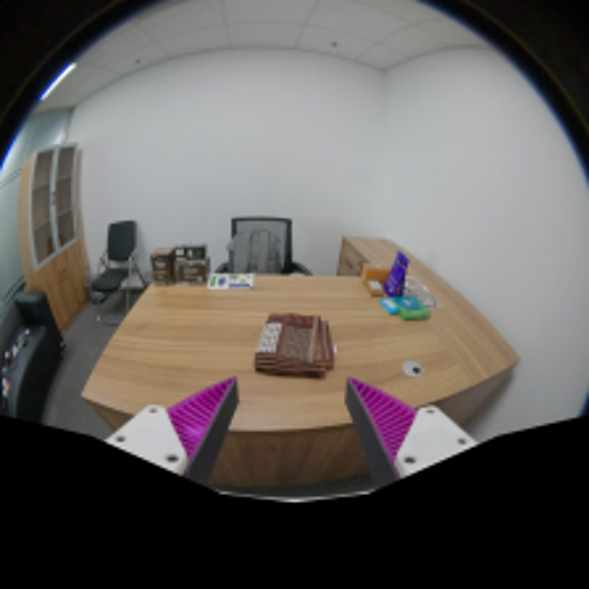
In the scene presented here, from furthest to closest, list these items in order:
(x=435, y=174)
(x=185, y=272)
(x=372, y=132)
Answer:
(x=372, y=132), (x=435, y=174), (x=185, y=272)

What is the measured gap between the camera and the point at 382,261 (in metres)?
1.341

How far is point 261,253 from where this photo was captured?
4.509 feet

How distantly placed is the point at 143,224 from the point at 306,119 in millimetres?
1733

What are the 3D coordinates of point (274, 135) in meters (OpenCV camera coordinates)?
(-0.168, -1.325, 1.589)

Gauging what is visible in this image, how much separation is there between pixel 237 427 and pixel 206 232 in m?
1.817

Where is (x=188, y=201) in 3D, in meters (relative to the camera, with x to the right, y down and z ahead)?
(-0.924, -0.800, 1.723)

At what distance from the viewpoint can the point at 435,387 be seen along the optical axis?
515 mm

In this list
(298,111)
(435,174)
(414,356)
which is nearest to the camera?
(414,356)

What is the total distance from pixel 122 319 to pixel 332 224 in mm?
2172

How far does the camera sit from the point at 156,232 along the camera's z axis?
1785 mm

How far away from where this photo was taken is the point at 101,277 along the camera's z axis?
153.2 centimetres

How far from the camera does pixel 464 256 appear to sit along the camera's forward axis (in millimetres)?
1055

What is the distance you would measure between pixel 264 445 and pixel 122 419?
1.209 ft

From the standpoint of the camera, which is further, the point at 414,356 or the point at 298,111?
the point at 298,111

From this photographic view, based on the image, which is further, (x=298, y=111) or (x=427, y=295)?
(x=298, y=111)

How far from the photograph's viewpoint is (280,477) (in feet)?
2.141

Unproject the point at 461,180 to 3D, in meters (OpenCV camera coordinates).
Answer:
(0.993, -0.677, 0.960)

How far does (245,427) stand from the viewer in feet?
1.345

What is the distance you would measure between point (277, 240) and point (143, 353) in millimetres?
1119

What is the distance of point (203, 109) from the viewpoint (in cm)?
133.6

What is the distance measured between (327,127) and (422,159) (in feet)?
2.835

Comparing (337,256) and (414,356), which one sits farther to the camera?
(337,256)
